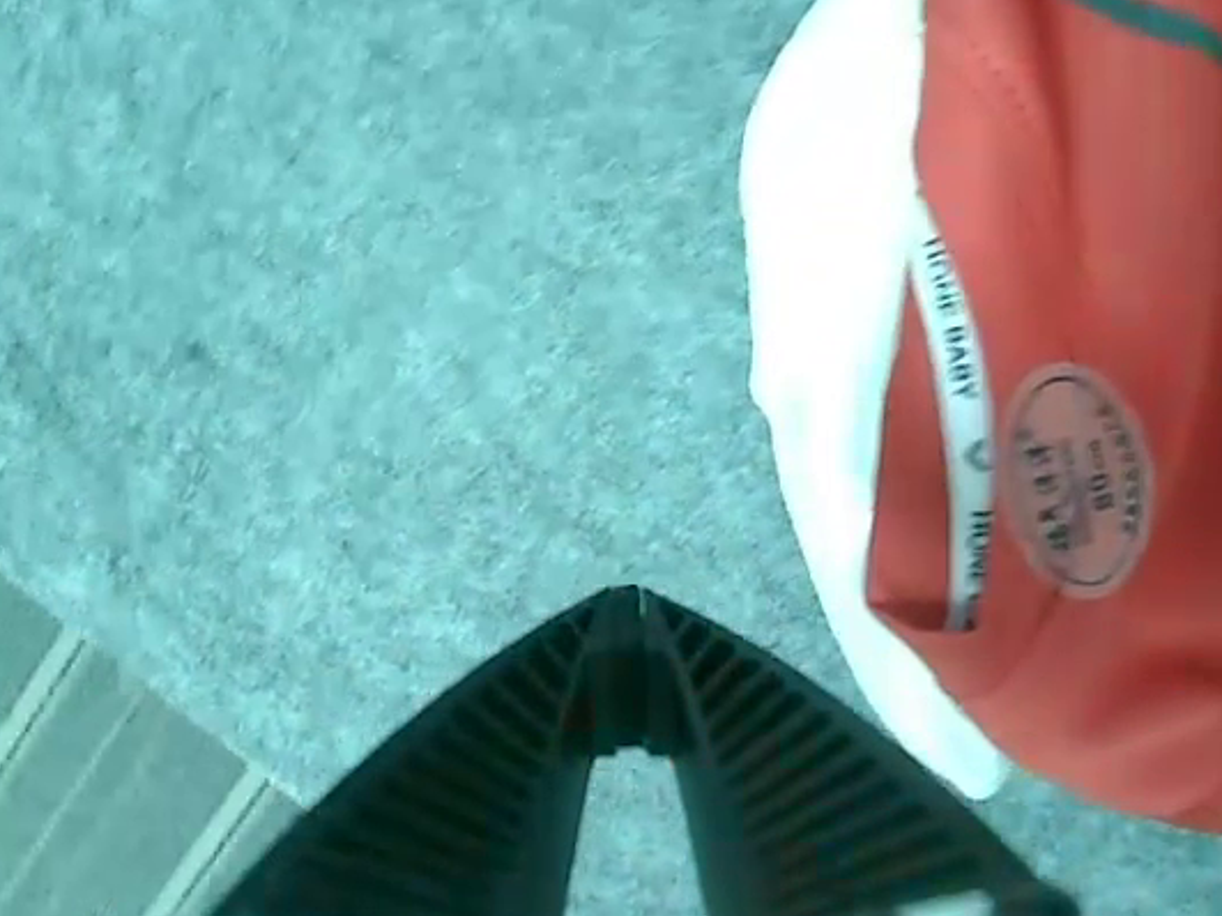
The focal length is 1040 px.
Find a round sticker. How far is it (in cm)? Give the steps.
Pixel: (1087, 479)
Endpoints: (1074, 367), (1074, 597)
Apparent size = 597 − 367 = 230 px
Actual size ≈ 3.6 cm
Distance = focal length × actual size / apparent size = 1040 × 3.6 / 230 = 16.3 cm
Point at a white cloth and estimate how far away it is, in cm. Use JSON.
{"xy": [827, 325], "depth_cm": 19.5}
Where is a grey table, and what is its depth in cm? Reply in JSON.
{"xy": [364, 231], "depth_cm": 23.1}
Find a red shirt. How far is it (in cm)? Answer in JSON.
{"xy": [1167, 231], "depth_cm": 16.4}
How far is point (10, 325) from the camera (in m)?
0.246
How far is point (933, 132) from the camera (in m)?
0.160
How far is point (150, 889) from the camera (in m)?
1.052
